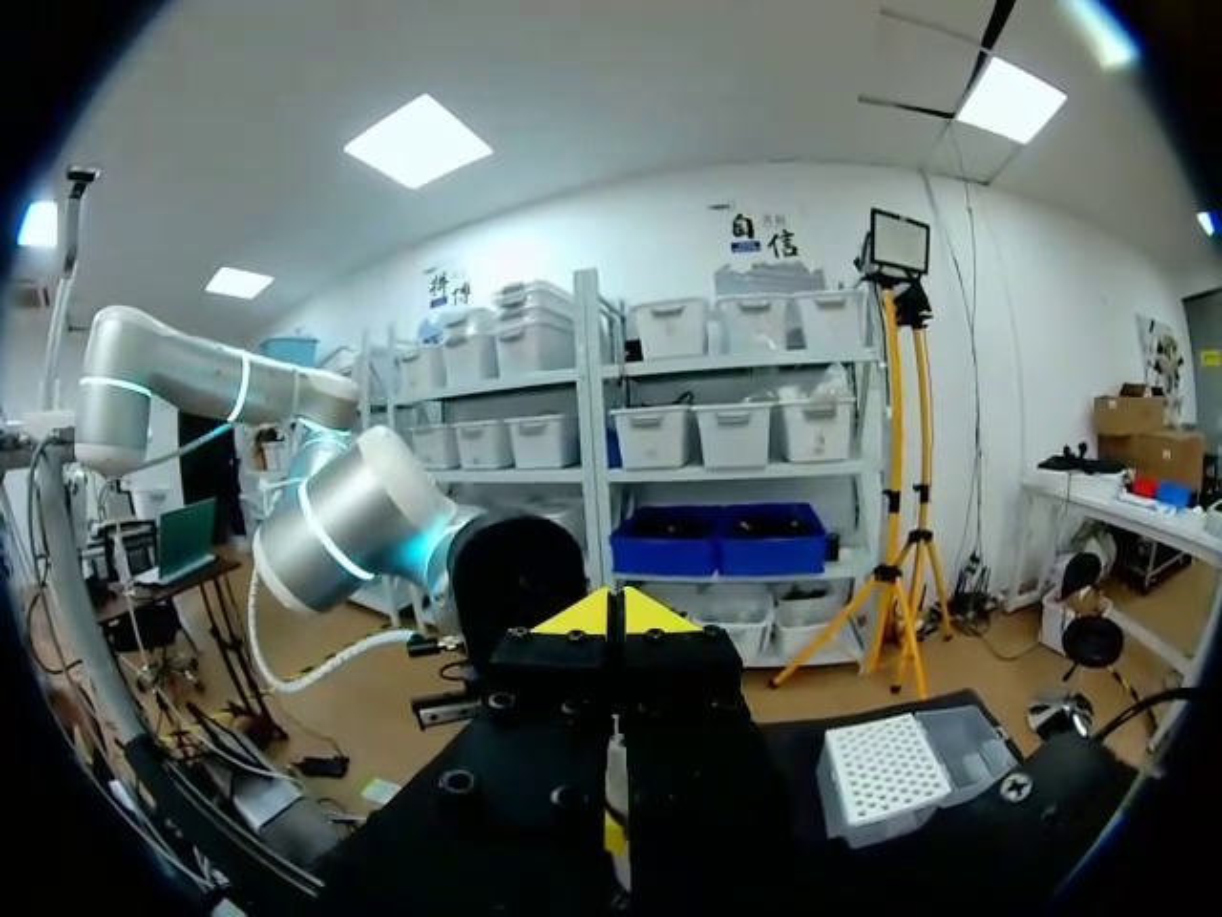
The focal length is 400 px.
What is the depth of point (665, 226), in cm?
200.5
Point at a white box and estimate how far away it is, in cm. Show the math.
Pixel: (545, 440)
Endpoints: (541, 417), (541, 467)
Size in pixels = 467 - 417 = 50 px
Physical size ~ 22.0 cm
Depth = focal length * physical size / size in pixels = 400 * 22.0 / 50 = 176.0 cm
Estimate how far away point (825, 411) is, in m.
1.294
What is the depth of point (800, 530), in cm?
157.3
